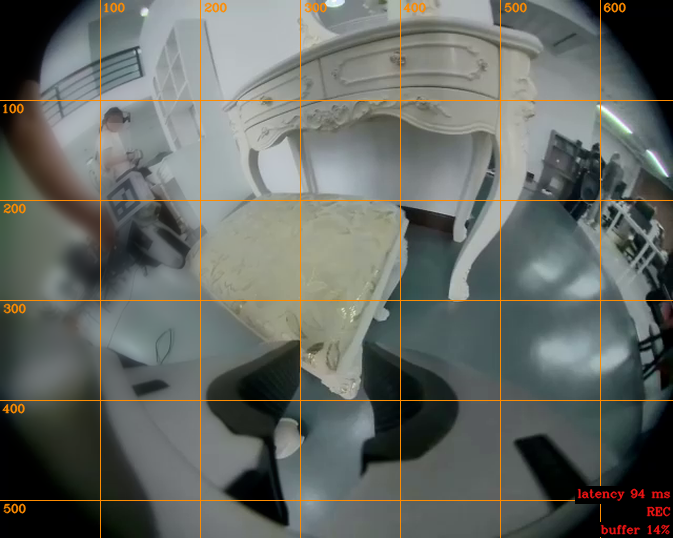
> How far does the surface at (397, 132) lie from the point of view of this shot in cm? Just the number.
56.6
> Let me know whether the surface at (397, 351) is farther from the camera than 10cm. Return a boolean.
False
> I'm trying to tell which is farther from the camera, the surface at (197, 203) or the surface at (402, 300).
surface at (197, 203)
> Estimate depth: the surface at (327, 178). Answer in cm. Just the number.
94.0
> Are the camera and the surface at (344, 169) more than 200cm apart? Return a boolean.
False
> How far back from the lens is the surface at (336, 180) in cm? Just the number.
92.1
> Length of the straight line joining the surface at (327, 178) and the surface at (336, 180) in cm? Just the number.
6.9
